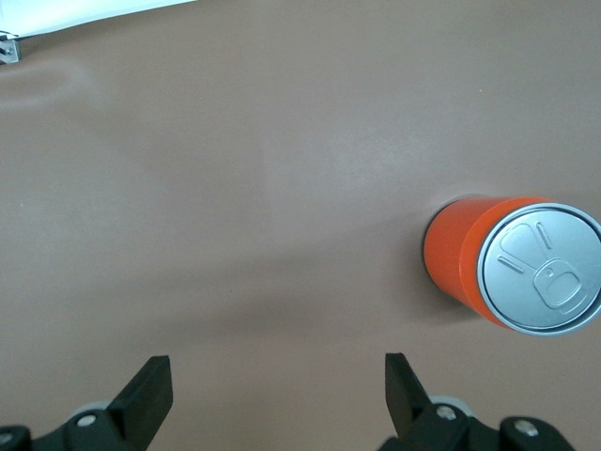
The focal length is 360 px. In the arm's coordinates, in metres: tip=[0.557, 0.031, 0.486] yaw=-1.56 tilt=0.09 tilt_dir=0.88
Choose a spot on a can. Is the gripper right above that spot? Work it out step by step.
Can: at (518, 258)
Where the gripper would land: (313, 244)
Gap right in the picture ≈ 0.257 m
Gap up in the picture ≈ 0.001 m
Picture right, in the arm's axes = (cos(yaw), sin(yaw)) = (cos(-1.56), sin(-1.56)) = (0.011, -1.000)
Picture up, in the arm's axes = (-sin(yaw), cos(yaw)) = (1.000, 0.011)
Move = gap right * picture right + gap up * picture up = 0.257 * (0.011, -1.000) + 0.001 * (1.000, 0.011) = (0.004, -0.257) m
New position = tip + move = (0.557, 0.031) + (0.004, -0.257) = (0.561, -0.226) m
Distance to move = sqrt(0.004^2 + (-0.257)^2) = 0.257 m
Lined up (within 0.02 m)? 0.257 >= 0.02, so no
